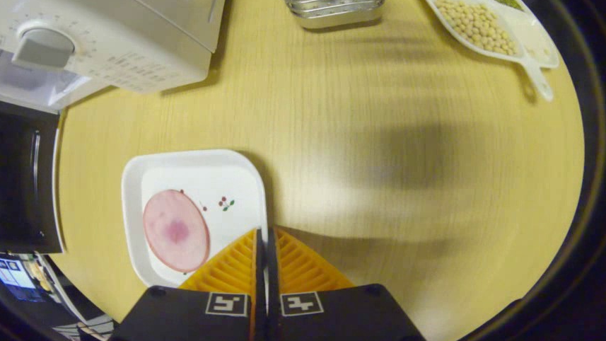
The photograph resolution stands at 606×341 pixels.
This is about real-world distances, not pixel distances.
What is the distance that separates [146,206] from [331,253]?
16.5 centimetres

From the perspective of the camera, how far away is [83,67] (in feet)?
0.267

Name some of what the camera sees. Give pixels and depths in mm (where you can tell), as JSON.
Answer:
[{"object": "white divided dish", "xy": [532, 36]}, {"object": "wooden table", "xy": [369, 166], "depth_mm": 140}]

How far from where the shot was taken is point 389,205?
5.40 inches

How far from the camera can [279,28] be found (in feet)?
0.497

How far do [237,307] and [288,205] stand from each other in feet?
0.303

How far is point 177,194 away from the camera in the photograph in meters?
0.164

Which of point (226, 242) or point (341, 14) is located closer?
point (341, 14)

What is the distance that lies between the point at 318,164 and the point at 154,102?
0.173 metres

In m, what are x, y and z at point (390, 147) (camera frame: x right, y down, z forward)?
(0.056, -0.015, 0.137)

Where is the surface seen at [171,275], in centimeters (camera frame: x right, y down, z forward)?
(-11.4, 11.8, 16.6)

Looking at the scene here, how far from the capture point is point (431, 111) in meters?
0.131

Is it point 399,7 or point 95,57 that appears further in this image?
point 399,7

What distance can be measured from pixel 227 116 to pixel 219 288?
0.134 metres

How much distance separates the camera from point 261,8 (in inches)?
6.10

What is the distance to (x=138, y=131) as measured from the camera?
0.603 feet

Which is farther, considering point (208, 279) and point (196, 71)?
point (196, 71)

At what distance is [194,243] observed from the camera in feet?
0.523
